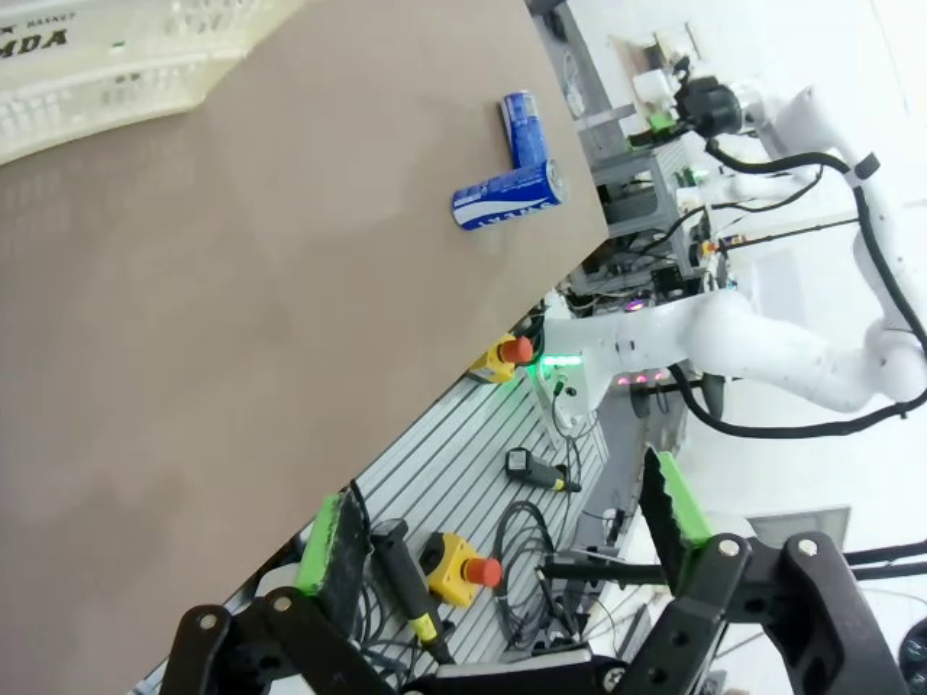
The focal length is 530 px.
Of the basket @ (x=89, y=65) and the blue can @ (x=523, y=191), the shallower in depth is the basket.
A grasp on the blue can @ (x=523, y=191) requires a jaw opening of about 4.8 cm.
